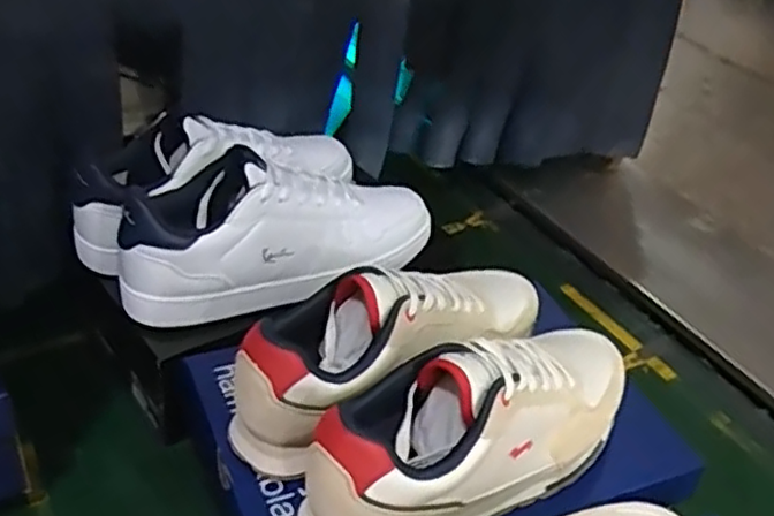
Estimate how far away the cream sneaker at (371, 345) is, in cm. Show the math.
Edge pixels: (236, 454), (523, 276)
True span parallel to the image plane ~ 25.9 cm
Apparent span = sqrt((523 - 236)**2 + (454 - 276)**2) = 338 px
Focal length ~ 770 px
Depth = focal length * true span / apparent span = 770 * 25.9 / 338 = 59.0 cm
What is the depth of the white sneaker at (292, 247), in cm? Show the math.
Edge pixels: (119, 277), (427, 206)
True span parallel to the image plane ~ 28.6 cm
Apparent span = sqrt((427 - 119)**2 + (277 - 206)**2) = 316 px
Depth = focal length * true span / apparent span = 770 * 28.6 / 316 = 69.7 cm
